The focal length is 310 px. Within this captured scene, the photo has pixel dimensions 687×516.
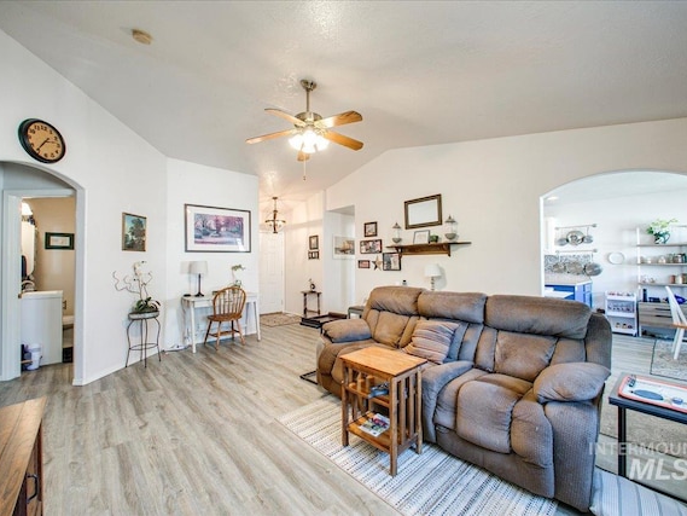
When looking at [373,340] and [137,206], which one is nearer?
[373,340]

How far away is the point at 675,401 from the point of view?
1484 millimetres

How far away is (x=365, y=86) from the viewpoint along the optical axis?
2.87 metres

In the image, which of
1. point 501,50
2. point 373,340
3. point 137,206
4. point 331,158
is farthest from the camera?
point 331,158

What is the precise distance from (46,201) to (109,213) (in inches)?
80.9

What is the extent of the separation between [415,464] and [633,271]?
5744 millimetres

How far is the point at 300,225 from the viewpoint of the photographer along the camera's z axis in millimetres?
7250

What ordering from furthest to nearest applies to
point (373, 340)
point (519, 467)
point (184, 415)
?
point (373, 340)
point (184, 415)
point (519, 467)

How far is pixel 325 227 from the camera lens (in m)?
6.43

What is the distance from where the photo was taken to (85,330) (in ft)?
11.0

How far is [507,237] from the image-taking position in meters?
3.66

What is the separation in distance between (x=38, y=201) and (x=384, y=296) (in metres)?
5.31

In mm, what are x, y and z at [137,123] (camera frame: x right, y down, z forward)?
(-2501, -1627, 3793)

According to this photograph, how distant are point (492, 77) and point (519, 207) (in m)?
1.63

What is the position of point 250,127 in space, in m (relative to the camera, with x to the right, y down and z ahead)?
(-1.16, -1.64, 3.89)

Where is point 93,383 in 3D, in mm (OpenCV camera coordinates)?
(-2656, 1339, 3337)

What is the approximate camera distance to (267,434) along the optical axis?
7.74ft

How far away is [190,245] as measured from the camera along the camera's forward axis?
4861 mm

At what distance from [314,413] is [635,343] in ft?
16.5

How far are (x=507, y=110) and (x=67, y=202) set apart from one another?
6.17 m

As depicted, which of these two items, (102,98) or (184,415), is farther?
(102,98)

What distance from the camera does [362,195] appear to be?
5364mm

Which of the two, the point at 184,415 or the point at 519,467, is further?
the point at 184,415
